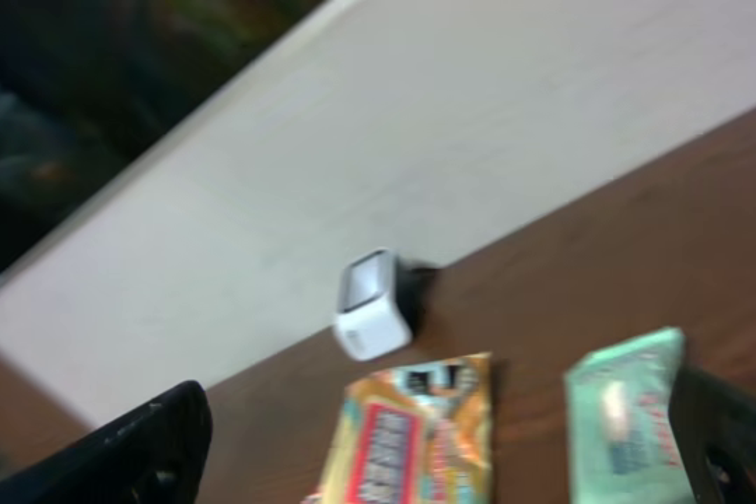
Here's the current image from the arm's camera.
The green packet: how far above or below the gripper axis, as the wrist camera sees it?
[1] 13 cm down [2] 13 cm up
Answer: [1] 13 cm down
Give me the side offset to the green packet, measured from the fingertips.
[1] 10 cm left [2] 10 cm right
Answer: [2] 10 cm right
